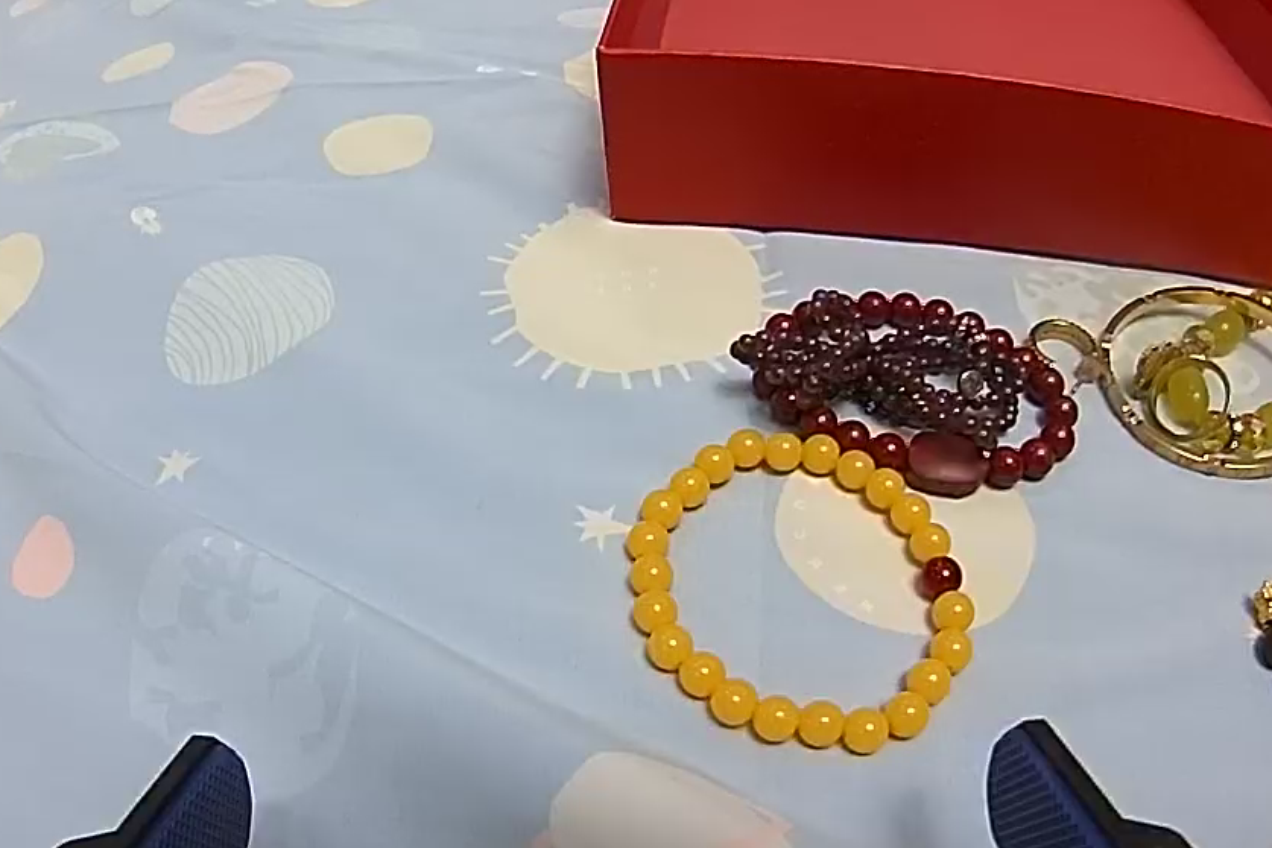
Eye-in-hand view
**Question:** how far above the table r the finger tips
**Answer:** 18 millimetres.

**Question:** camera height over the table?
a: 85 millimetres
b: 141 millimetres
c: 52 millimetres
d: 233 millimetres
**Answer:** b

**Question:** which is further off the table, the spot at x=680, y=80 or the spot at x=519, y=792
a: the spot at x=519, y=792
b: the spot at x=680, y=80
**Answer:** b

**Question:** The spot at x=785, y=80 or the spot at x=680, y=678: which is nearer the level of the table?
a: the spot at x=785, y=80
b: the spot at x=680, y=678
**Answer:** b

